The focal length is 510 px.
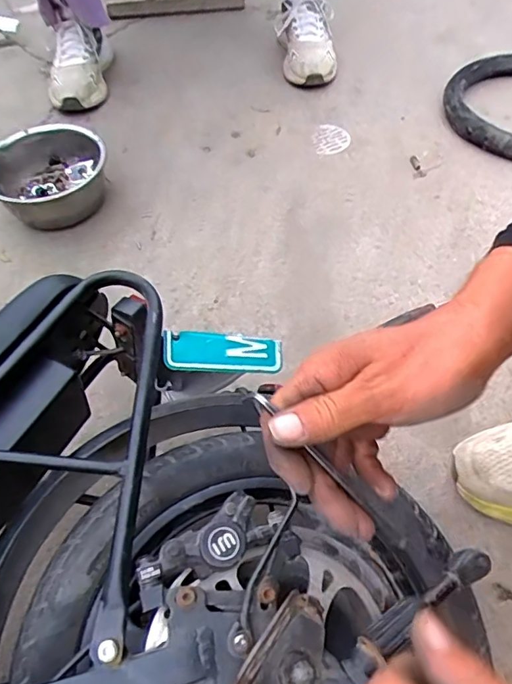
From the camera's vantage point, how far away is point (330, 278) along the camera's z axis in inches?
27.70

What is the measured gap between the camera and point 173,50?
41.57 inches

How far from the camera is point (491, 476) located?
484 millimetres

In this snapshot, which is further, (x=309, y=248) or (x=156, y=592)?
(x=309, y=248)

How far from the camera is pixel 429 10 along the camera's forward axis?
119.9 centimetres

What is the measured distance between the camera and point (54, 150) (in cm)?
81.4

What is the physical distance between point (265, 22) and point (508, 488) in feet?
3.90

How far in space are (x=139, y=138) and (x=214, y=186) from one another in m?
0.17

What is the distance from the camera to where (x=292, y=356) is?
0.64 m

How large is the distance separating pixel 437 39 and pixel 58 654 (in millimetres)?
1268

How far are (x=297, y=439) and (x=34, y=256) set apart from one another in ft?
1.97

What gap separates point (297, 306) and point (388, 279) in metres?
0.14

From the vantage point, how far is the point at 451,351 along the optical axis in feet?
0.83

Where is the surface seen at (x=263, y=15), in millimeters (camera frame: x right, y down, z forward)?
(19, -772, 1252)

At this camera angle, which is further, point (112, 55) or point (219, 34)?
point (219, 34)

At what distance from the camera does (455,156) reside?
2.864 ft

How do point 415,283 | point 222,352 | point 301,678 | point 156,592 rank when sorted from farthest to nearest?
1. point 415,283
2. point 222,352
3. point 156,592
4. point 301,678

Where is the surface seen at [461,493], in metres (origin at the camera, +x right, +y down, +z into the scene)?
(0.209, 0.154, 0.504)

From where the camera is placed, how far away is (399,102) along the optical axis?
980 mm

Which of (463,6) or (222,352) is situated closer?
(222,352)

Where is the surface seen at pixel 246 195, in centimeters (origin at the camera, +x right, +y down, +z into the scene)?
(-1.4, -23.3, 82.4)

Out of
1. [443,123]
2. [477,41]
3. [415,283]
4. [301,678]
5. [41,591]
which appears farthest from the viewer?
[477,41]

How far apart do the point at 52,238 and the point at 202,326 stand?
0.890 feet
